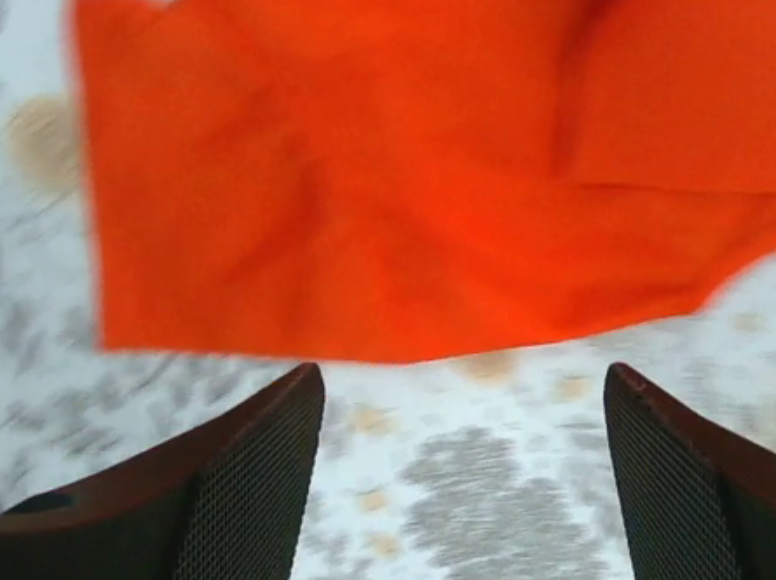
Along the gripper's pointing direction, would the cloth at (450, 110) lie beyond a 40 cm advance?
Nope.
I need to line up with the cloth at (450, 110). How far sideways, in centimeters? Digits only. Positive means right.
-0.7
